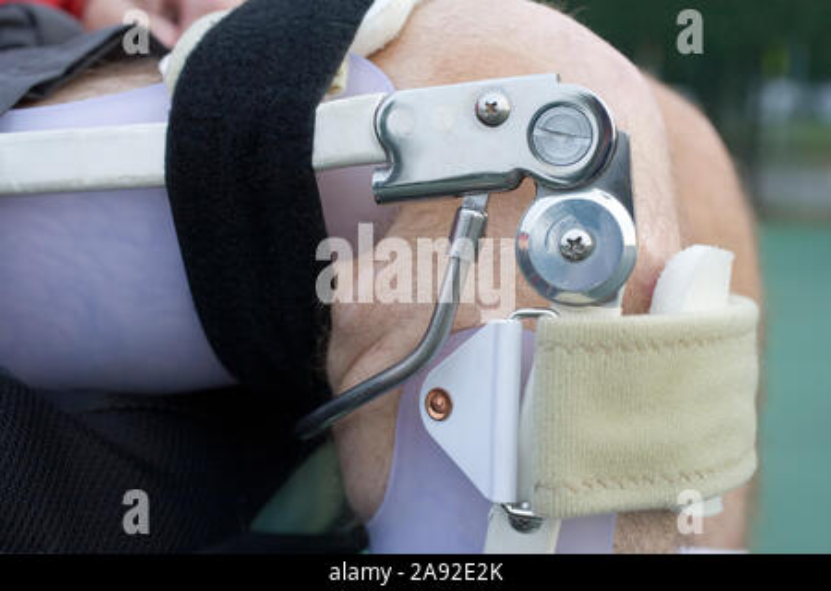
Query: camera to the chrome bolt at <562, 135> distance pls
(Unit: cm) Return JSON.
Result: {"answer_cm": 43.9}
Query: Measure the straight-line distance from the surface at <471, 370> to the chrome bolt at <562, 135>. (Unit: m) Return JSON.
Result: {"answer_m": 0.075}
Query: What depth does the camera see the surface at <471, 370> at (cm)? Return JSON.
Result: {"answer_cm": 45.4}
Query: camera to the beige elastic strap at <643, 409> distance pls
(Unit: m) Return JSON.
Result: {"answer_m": 0.447}
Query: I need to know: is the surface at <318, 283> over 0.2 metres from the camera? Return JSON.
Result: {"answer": true}
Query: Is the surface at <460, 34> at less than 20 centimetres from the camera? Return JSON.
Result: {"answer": false}
